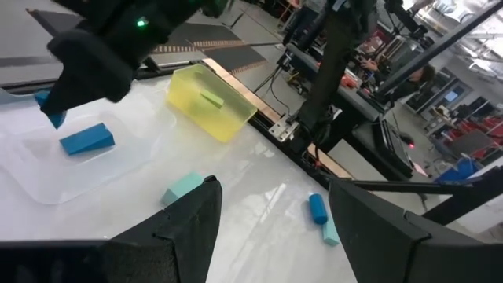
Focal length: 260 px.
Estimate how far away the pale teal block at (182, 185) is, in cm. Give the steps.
Actual size: about 6.9 cm
Opposite edges: (161, 200), (199, 175)
Size in pixels = sqrt((199 - 161)^2 + (200 - 175)^2) = 45 px
Depth = focal length * actual size / size in pixels = 260 * 6.9 / 45 = 39.9 cm
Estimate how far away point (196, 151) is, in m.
0.49
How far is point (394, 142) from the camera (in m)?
1.04
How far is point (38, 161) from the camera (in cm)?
32.1
